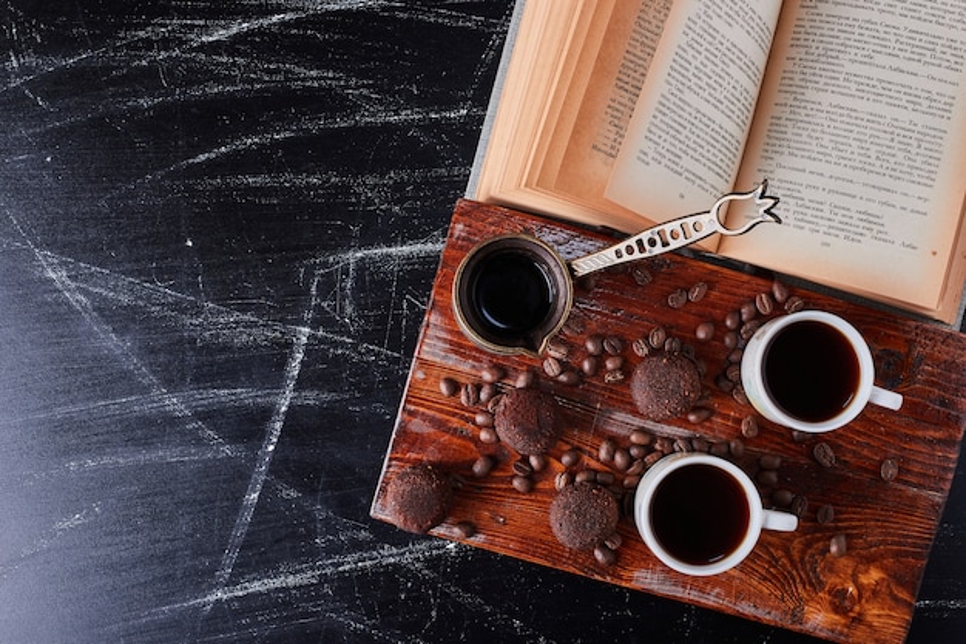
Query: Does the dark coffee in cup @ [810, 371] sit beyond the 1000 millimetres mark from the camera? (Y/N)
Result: N
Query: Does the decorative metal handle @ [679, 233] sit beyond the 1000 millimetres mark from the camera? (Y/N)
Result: N
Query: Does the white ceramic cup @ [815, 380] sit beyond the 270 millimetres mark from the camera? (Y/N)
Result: Y
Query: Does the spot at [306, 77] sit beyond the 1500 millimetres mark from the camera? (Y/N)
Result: N
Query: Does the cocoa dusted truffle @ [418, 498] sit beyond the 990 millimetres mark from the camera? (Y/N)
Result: N
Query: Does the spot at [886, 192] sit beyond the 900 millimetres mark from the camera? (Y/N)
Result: N
